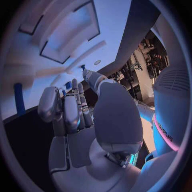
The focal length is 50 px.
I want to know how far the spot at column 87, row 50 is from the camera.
0.097 meters
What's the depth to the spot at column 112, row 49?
0.129 meters
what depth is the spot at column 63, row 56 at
0.060 meters
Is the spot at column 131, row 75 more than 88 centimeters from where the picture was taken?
no
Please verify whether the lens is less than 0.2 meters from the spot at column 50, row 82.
yes
